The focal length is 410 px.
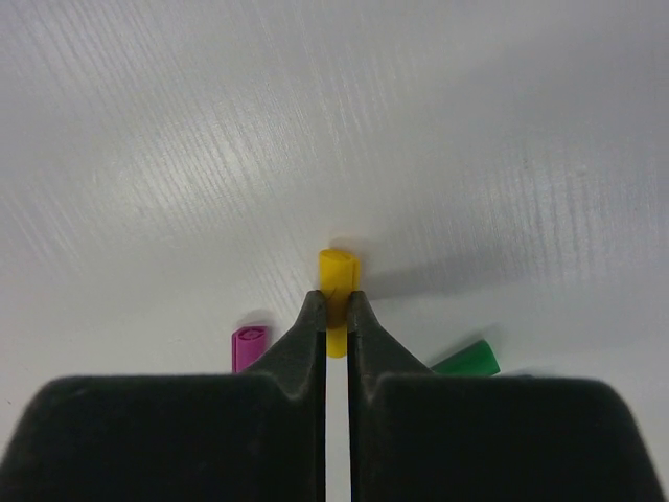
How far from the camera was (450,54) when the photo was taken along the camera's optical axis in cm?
11.6

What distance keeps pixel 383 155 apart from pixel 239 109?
1.86 inches

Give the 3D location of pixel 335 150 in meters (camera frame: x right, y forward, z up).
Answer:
(-0.002, 0.131, 0.034)

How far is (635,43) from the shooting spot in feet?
0.362

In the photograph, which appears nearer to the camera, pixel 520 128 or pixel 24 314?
pixel 520 128

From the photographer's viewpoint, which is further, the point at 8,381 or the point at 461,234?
the point at 8,381

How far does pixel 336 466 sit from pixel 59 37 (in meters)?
0.199

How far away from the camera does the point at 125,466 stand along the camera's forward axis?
3.1cm

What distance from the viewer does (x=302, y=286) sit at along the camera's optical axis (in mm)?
153

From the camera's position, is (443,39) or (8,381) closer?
(443,39)

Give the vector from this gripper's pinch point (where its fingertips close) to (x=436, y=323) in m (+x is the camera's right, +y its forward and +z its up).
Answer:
(0.037, 0.004, -0.009)

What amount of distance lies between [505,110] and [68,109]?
0.139 m

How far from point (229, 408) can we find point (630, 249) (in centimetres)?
14.6

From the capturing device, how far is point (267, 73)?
4.85 inches

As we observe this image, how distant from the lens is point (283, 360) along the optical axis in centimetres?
8.5

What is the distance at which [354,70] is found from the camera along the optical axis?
0.394 ft

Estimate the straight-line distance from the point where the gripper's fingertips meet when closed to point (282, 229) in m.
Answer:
0.032

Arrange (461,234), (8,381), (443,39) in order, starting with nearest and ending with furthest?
(443,39)
(461,234)
(8,381)

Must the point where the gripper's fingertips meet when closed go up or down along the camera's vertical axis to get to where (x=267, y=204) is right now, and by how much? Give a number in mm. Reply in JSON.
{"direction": "up", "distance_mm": 34}

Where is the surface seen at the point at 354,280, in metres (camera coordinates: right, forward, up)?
(0.005, 0.145, -0.009)

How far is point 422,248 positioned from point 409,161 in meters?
0.030

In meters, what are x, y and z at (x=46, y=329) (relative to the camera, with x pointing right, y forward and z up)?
(-0.127, 0.175, -0.032)

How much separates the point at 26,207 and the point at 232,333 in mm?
89

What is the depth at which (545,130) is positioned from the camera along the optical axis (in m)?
0.122

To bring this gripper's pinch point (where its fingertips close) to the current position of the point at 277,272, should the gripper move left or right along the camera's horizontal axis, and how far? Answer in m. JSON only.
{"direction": "left", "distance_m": 0.022}

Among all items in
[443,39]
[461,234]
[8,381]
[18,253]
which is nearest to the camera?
[443,39]

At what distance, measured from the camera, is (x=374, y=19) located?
114 mm
